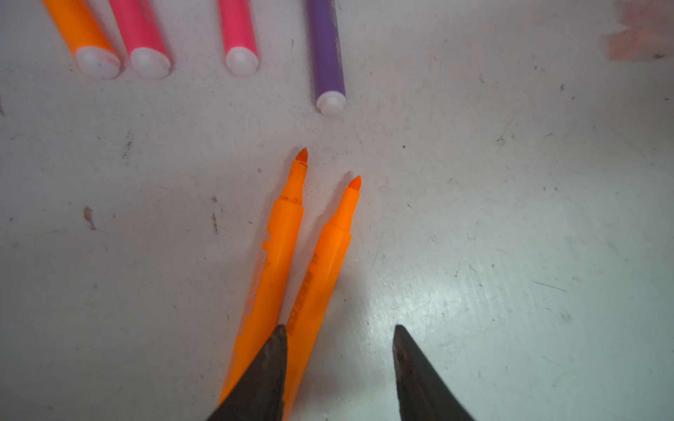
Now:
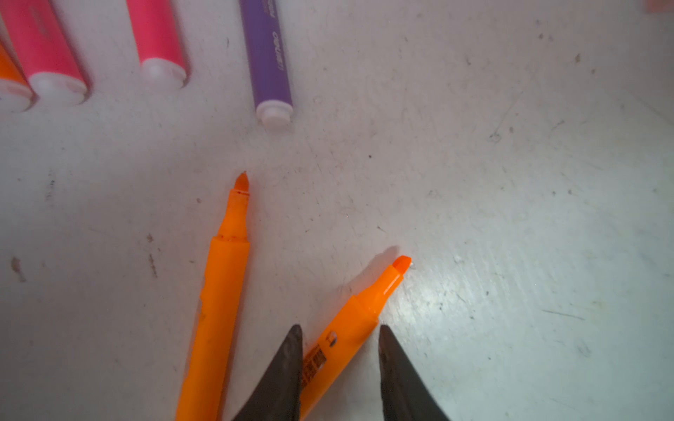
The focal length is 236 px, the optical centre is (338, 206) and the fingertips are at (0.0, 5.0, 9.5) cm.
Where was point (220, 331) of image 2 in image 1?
[280, 277]
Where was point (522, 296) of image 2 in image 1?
[519, 270]
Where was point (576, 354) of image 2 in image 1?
[560, 319]
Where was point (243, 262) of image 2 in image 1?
[300, 222]
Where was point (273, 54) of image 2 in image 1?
[335, 55]
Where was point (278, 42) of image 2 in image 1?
[338, 47]
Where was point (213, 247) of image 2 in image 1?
[277, 206]
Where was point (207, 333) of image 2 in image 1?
[270, 278]
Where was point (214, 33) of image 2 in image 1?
[281, 33]
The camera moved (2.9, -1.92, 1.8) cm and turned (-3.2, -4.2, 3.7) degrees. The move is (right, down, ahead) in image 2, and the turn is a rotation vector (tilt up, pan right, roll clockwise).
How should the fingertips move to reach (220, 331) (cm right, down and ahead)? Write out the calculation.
In image 1: (280, 277)
Lens distortion: small
With the camera's turn undone = (280, 277) rotated by (3.2, 4.2, -3.7) degrees = (303, 265)
Shift in x = 303 − 220 = 83 px
Pixels from centre = 303 − 338 = -35 px
Depth = (focal length × move right − pixels from centre × move ahead) / shift = (236 × 2.9 − (-35) × 1.8) / 83 = (684.4 − (-63)) / 83 = 747.4 / 83 = 9.0 cm
Right of the camera ≈ -4.5 cm
Down from the camera ≈ 4.5 cm
Offset = (right, down, depth) − fingertips = (-4.5, 4.5, 9.0) − (0.0, 5.0, 9.5) = (-4.5, -0.5, -0.5) cm
Would closing now pinch that exact spot? maybe
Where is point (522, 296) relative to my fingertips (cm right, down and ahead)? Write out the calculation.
In image 1: (519, 270)
Lens distortion: small
With the camera's turn undone = (519, 270) rotated by (3.2, 4.2, -3.7) degrees = (549, 247)
Shift in y = 247 − 296 = -49 px
Pixels from centre = 247 − 206 = 41 px
Depth = (focal length × move down − pixels from centre × move ahead) / shift = (236 × (-1.92) − 41 × 1.8) / (-49) = (-453.12 − 73.8) / (-49) = -526.92 / (-49) = 10.8 cm
Right of the camera ≈ 8.4 cm
Down from the camera ≈ 3.9 cm
Offset = (right, down, depth) − fingertips = (8.4, 3.9, 10.8) − (0.0, 5.0, 9.5) = (8.4, -1.1, 1.3) cm
Would closing now pinch that exact spot? no
